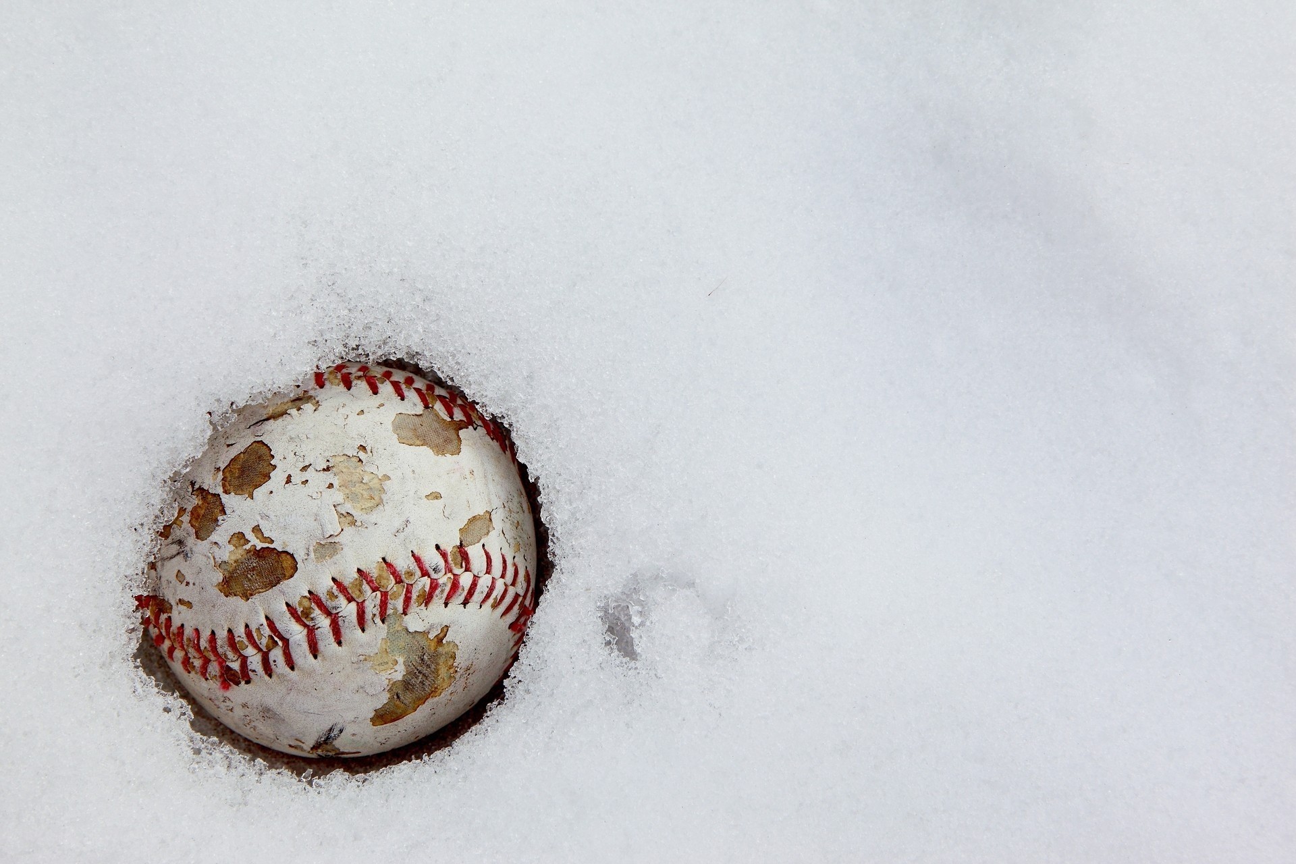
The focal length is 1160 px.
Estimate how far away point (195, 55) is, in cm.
23.2
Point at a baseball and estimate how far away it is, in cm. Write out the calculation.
Location: (346, 566)
Endpoints: (206, 706), (486, 418)
Span in pixels = √((486 − 206)² + (706 − 418)²) = 402 px
True span ≈ 7.4 cm
Distance = focal length × true span / span in pixels = 1160 × 7.4 / 402 = 21.4 cm
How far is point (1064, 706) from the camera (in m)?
0.237
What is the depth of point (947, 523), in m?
0.237
